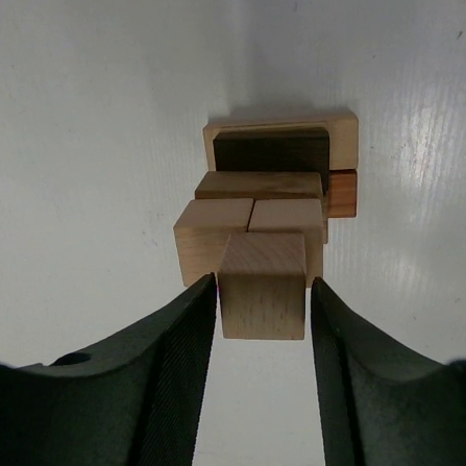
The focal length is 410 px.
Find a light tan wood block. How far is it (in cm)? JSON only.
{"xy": [262, 270], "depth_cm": 13.4}
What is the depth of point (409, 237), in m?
0.27
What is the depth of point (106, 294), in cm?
31.0
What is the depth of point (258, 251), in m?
0.14
